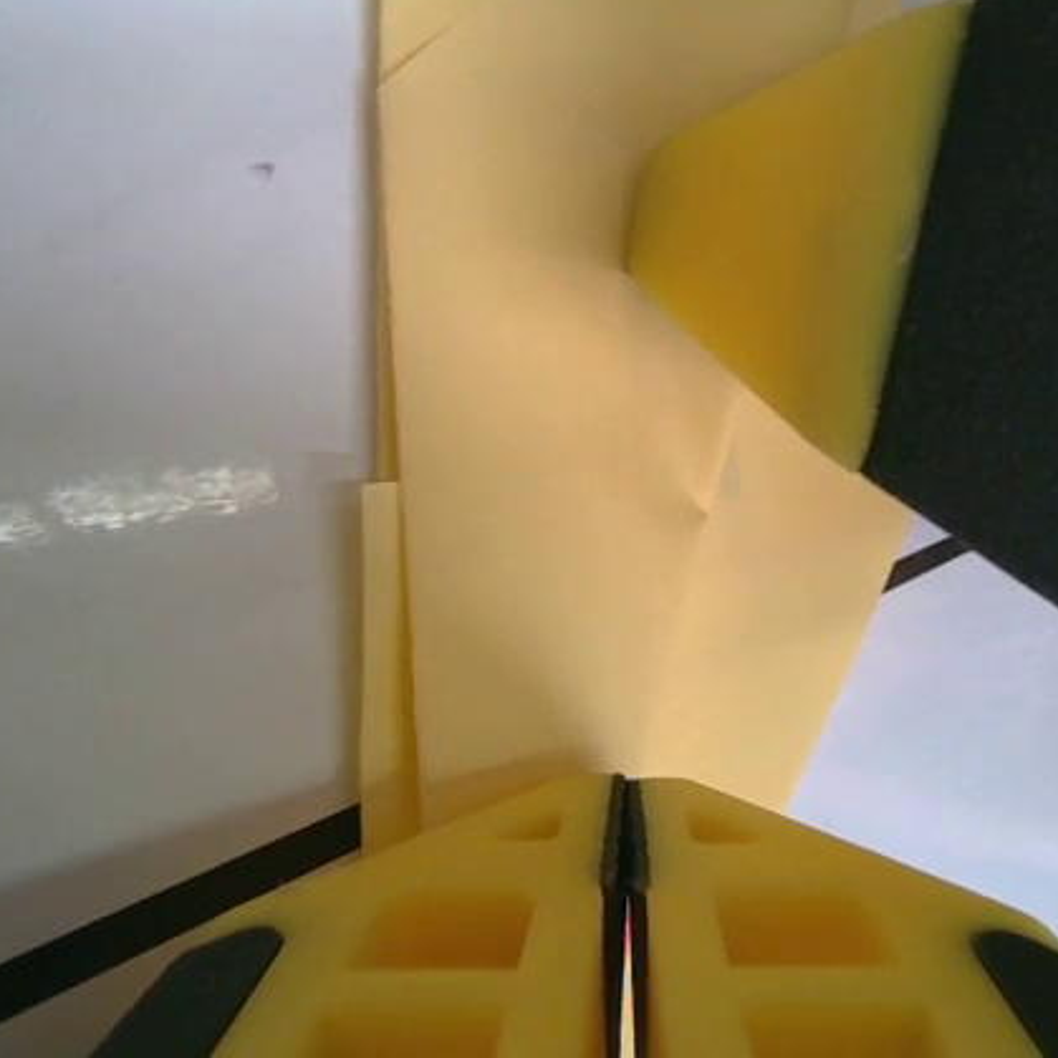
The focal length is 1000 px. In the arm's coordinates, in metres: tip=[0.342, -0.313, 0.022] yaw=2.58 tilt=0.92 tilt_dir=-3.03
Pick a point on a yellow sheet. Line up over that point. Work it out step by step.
Yellow sheet: at (645, 576)
Spot straight below the gripper: (537, 794)
Error right in the picture ≈ 0.014 m
Error up in the picture ≈ 0.022 m
Picture right, in the arm's axes = (cos(yaw), sin(yaw)) = (cos(2.58), sin(2.58)) = (-0.846, 0.533)
Picture up, in the arm's axes = (-sin(yaw), cos(yaw)) = (-0.533, -0.846)
Move = error right × picture right + error up × picture up = 0.014 × (-0.846, 0.533) + 0.022 × (-0.533, -0.846) = (-0.024, -0.011) m
Target = tip + move = (0.342, -0.313) + (-0.024, -0.011) = (0.318, -0.324) m
Distance to move = √((-0.024)² + (-0.011)²) = 0.026 m
Lined up already (within 0.02 m)? 0.026 ≥ 0.02, so no
